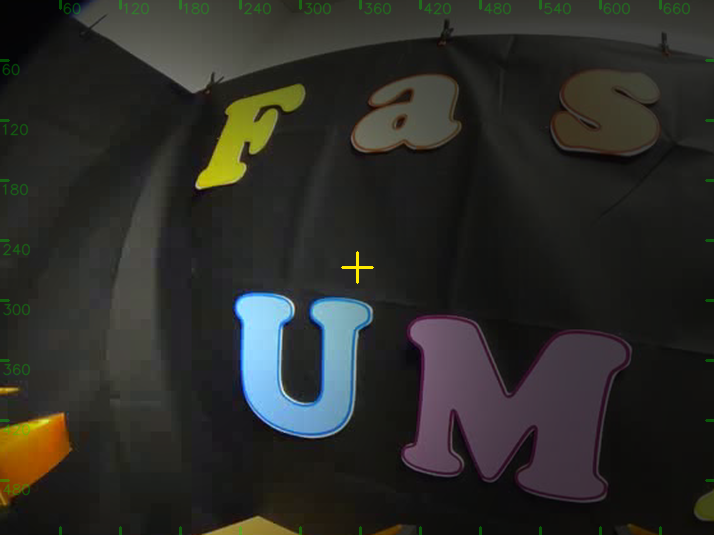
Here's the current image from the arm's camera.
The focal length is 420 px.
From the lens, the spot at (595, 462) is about 48.4 cm away.
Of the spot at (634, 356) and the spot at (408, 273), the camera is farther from the spot at (408, 273).
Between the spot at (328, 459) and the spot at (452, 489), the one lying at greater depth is the spot at (328, 459).
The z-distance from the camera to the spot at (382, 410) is 71.9 cm.
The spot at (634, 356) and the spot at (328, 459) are 63.3 cm apart.
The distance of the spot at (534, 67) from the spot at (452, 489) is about 101.6 cm.
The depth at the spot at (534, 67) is 78.1 cm.
